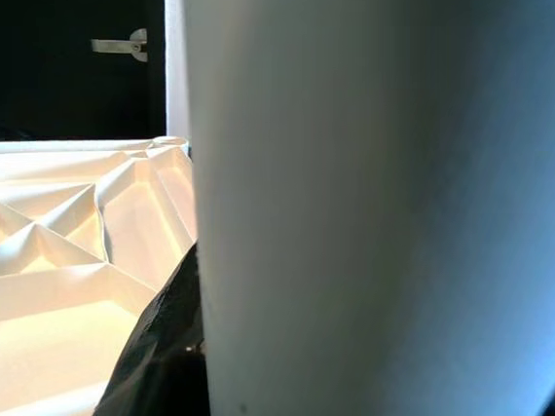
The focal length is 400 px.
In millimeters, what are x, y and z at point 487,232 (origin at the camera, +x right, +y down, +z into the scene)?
(28, 3, 51)

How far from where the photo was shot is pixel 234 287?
0.205 feet

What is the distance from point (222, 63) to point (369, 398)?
5.4 cm

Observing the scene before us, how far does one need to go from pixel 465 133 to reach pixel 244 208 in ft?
0.104

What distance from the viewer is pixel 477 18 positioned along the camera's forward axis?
43 mm

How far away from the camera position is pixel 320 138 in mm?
51

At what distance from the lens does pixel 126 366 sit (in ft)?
0.214

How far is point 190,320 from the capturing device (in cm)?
6.9

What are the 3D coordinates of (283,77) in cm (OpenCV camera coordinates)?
(0.1, -1.7, 5.1)

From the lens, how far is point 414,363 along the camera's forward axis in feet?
0.189

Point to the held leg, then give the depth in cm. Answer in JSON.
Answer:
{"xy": [383, 199], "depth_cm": 5.0}

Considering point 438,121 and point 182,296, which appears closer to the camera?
point 438,121

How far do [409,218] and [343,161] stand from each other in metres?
0.011

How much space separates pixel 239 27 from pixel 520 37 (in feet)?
0.111

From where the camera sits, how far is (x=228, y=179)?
60 millimetres

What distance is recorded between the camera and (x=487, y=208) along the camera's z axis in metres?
0.050

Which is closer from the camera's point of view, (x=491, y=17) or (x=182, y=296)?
(x=491, y=17)

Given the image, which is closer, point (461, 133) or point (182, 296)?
point (461, 133)
